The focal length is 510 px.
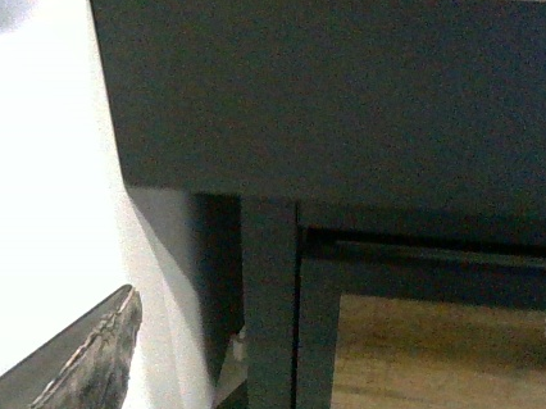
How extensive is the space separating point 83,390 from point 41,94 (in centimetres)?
13.2

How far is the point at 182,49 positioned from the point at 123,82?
3.0cm

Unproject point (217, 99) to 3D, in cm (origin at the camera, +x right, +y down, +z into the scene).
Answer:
(-2.2, -4.1, 20.3)

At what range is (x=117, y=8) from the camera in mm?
190

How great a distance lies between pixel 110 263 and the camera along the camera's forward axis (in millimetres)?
245

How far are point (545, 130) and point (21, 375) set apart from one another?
7.50 inches

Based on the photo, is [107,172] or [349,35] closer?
[349,35]

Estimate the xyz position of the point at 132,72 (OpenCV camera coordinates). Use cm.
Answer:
(-5.5, -5.2, 20.4)

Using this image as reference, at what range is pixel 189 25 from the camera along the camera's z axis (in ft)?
0.619

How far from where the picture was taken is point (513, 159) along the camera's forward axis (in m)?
0.199

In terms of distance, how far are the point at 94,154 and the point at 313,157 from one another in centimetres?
8.9

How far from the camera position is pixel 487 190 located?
20.7cm

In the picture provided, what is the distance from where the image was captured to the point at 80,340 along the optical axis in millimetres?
82

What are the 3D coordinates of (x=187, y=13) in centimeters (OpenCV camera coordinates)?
(-3.1, -7.0, 18.7)

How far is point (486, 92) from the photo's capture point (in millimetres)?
186

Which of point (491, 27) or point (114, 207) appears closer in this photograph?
point (491, 27)

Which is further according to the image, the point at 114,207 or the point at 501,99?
the point at 114,207

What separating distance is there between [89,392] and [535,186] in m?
0.186

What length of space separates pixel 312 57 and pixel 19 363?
0.475 ft

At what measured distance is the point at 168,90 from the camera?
205mm

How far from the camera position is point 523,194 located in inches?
8.11
